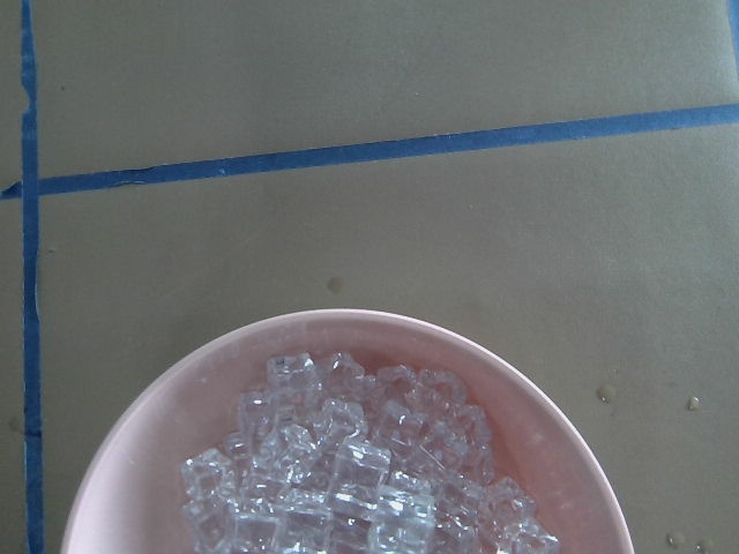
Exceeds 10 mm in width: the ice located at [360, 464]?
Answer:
Yes
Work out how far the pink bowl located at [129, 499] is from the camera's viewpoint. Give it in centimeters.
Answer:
21.8 cm
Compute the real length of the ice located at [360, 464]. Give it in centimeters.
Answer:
3.2 cm
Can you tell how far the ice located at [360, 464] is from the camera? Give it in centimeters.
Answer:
23.9 cm
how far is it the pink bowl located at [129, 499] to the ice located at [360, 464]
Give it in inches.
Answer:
3.8 in
